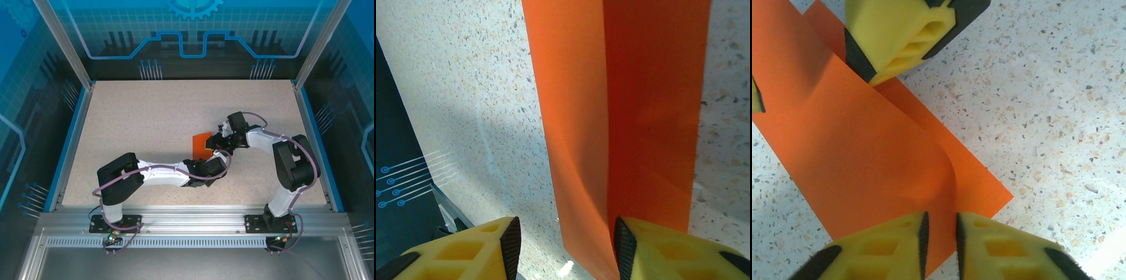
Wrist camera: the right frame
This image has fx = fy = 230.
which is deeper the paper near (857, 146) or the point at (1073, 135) the paper near (857, 146)
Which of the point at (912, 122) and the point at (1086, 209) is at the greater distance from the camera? the point at (912, 122)
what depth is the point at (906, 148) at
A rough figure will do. 5 inches
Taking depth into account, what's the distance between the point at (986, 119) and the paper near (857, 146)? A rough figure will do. 3 inches
